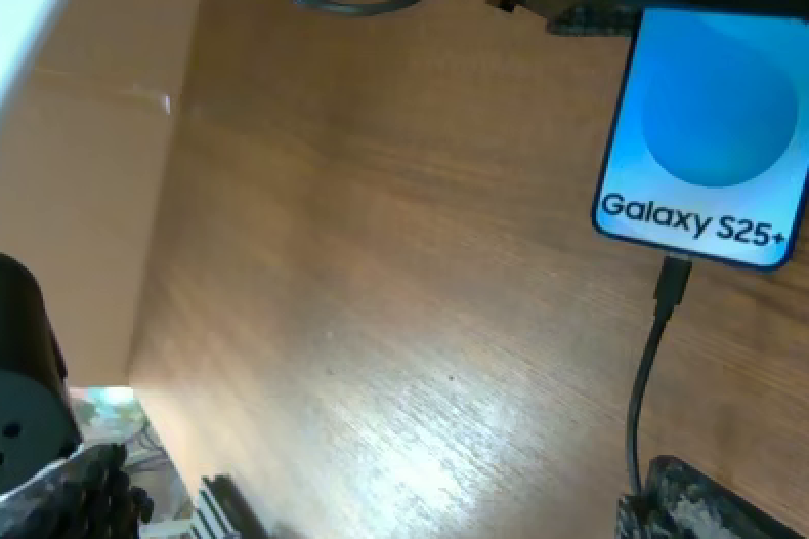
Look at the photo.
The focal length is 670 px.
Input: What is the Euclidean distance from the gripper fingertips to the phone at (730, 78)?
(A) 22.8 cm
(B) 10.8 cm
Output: A
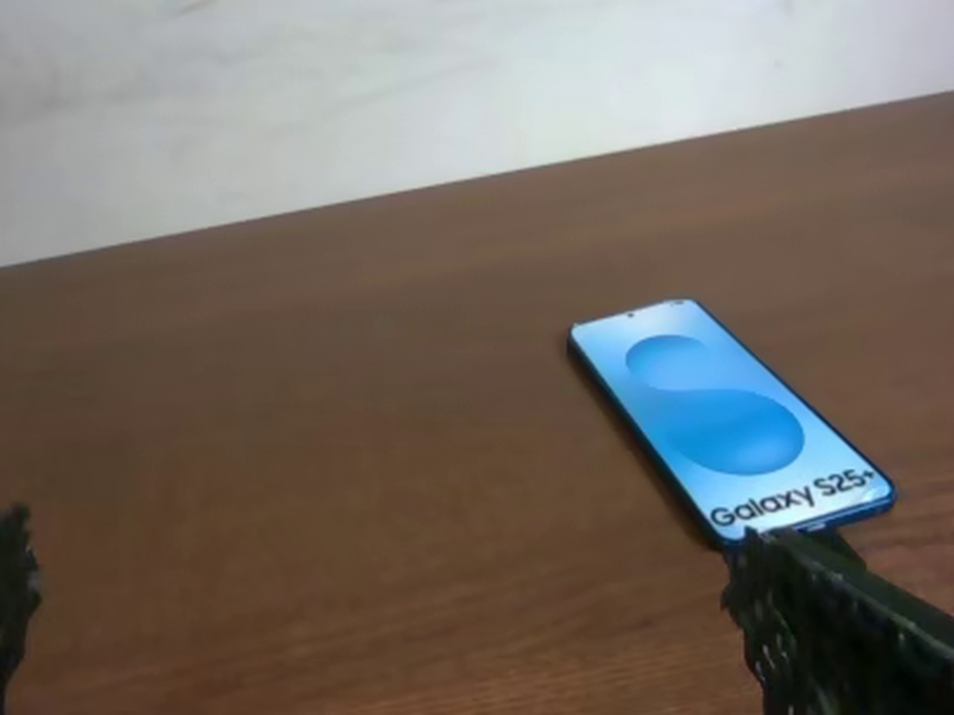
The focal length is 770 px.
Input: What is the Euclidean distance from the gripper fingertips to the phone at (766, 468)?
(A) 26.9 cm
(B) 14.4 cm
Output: A
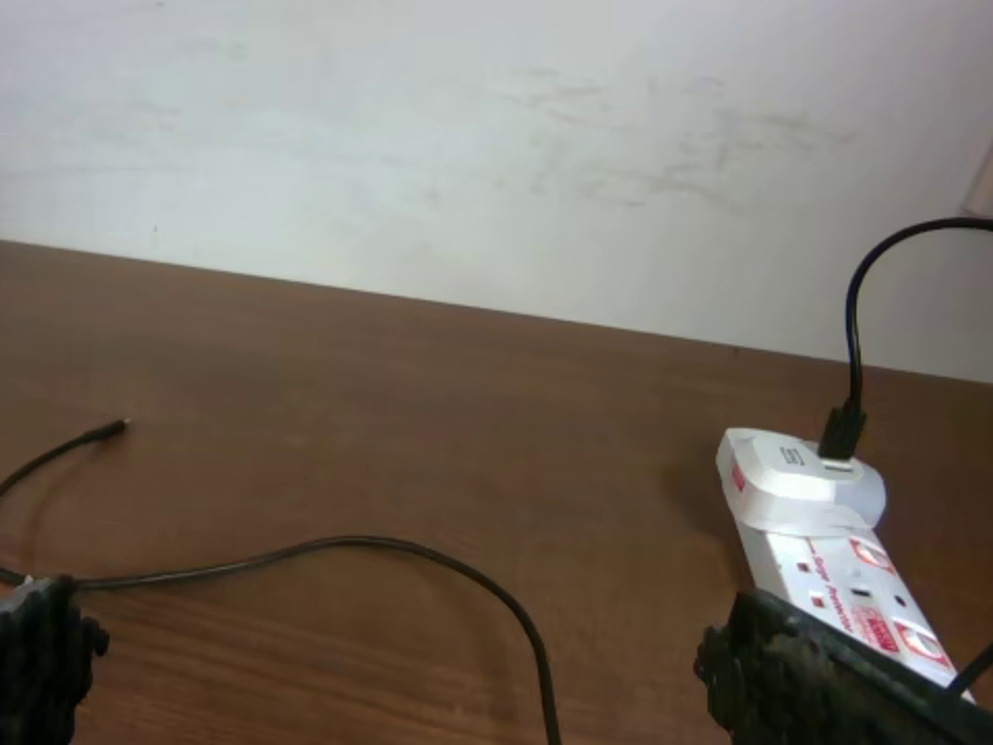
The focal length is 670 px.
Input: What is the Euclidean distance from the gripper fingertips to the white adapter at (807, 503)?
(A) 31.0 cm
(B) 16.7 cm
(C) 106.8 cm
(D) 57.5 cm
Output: A
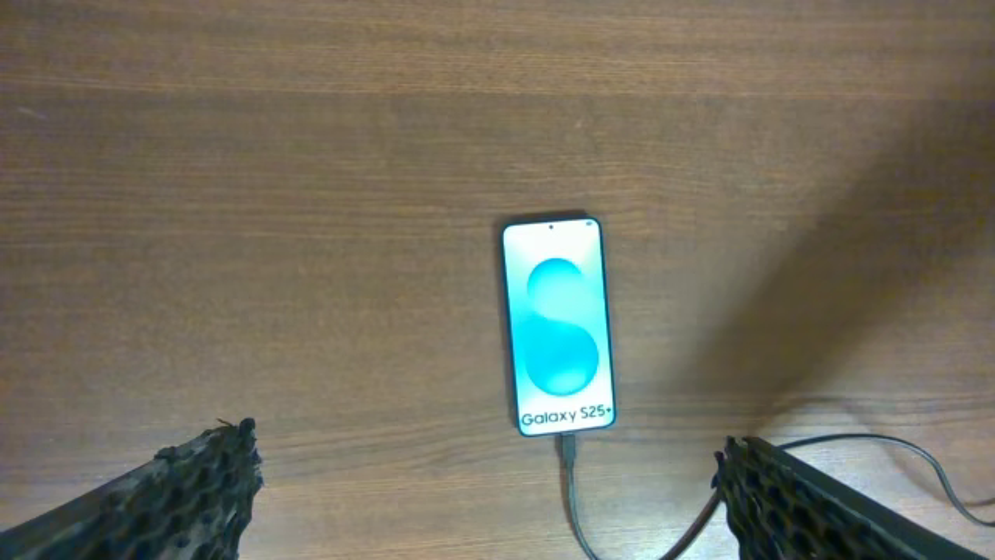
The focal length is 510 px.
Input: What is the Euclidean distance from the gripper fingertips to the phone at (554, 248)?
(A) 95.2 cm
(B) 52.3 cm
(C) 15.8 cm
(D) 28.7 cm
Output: D
